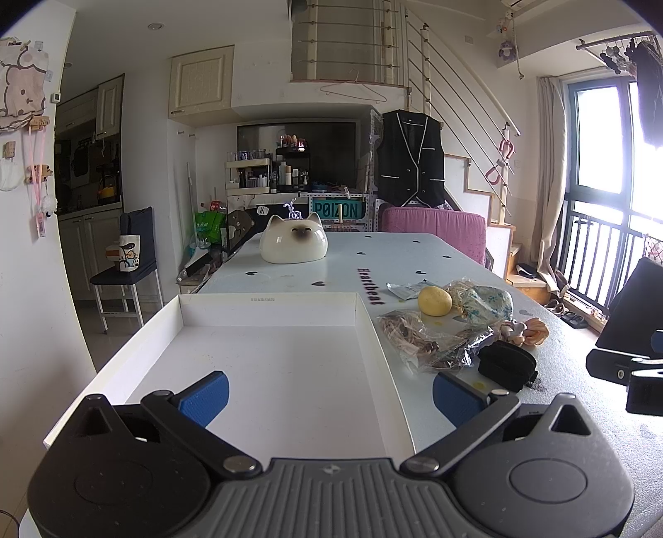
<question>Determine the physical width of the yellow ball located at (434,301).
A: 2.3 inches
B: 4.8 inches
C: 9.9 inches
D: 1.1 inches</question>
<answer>A</answer>
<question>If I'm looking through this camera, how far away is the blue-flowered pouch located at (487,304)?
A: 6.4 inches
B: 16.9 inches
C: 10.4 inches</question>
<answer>B</answer>
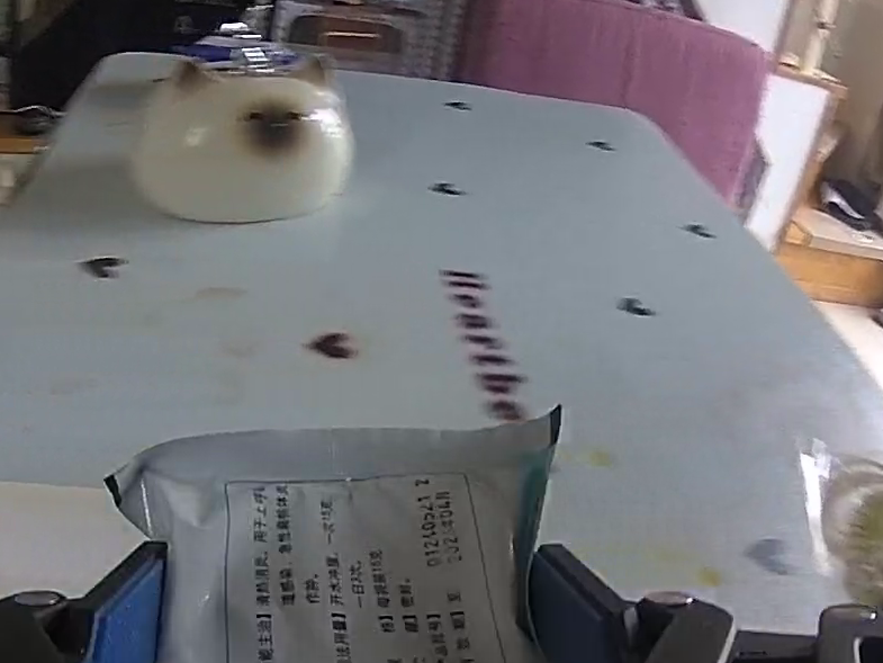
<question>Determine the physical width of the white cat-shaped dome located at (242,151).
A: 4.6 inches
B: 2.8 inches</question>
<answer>A</answer>
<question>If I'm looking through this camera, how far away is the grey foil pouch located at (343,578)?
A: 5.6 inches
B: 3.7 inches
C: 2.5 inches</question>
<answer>A</answer>
